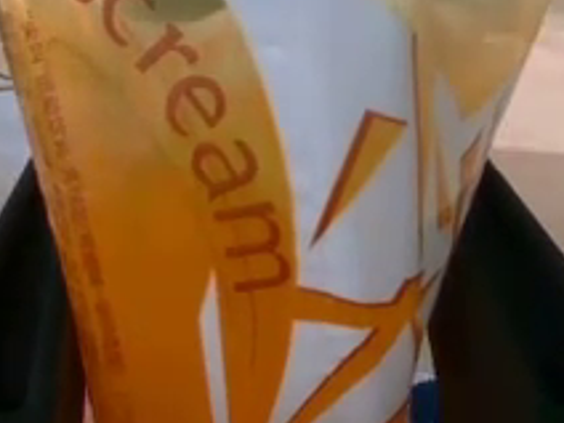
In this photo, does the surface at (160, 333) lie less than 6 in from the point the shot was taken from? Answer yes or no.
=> Yes
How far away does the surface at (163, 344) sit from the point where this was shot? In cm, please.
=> 8.7 cm
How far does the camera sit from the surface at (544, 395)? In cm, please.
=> 8.6 cm
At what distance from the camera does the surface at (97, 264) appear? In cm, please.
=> 8.3 cm
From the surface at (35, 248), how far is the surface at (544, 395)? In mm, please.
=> 55 mm
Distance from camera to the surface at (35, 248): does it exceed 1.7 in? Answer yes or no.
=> Yes
